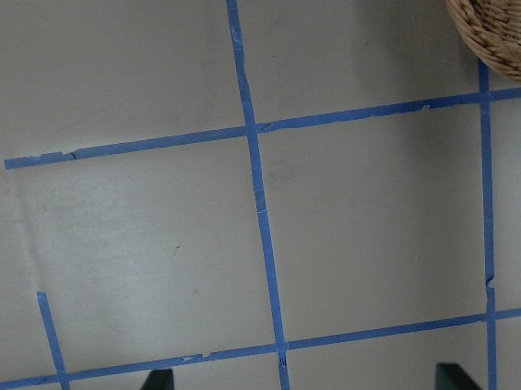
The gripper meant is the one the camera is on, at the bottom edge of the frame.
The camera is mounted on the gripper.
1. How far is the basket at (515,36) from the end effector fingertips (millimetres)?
Approx. 405 mm
